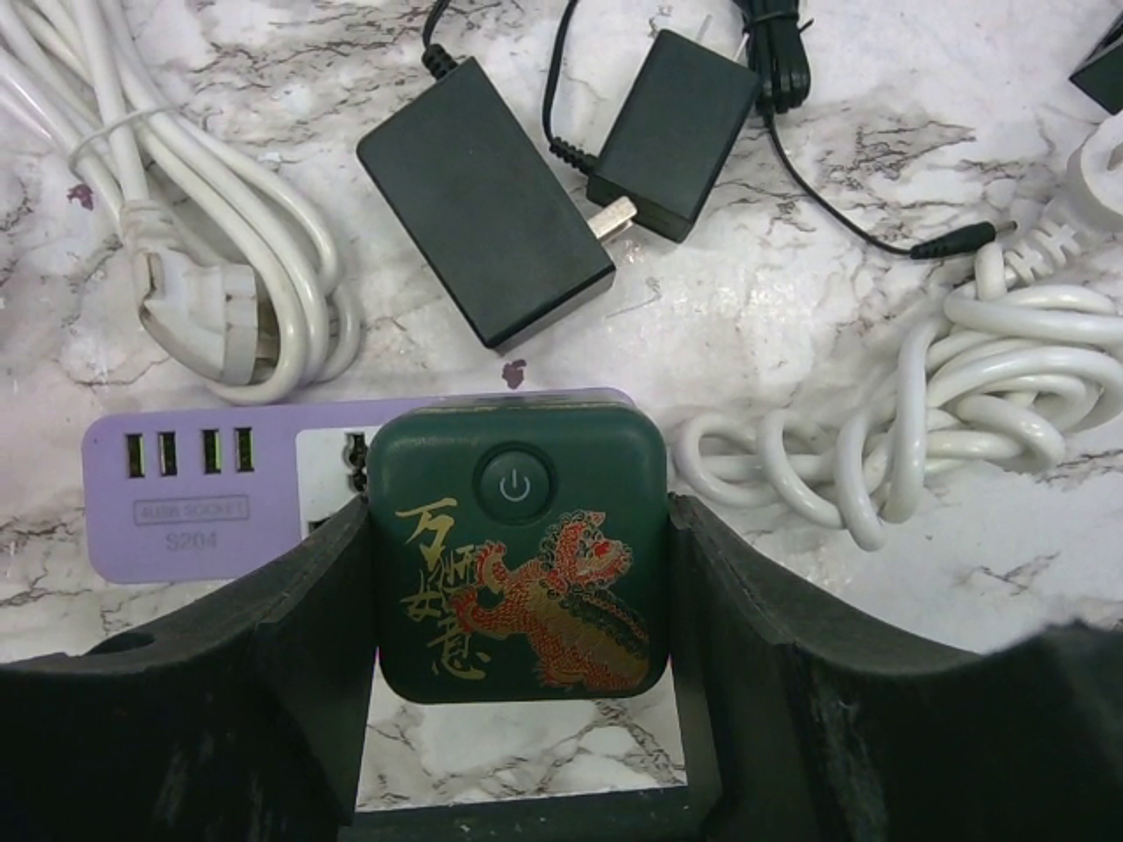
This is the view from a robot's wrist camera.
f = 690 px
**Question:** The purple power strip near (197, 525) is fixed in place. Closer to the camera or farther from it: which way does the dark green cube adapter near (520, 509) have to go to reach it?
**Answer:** Farther

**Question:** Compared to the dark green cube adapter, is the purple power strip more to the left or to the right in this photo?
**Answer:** Left

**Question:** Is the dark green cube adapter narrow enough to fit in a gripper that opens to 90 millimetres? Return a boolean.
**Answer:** True

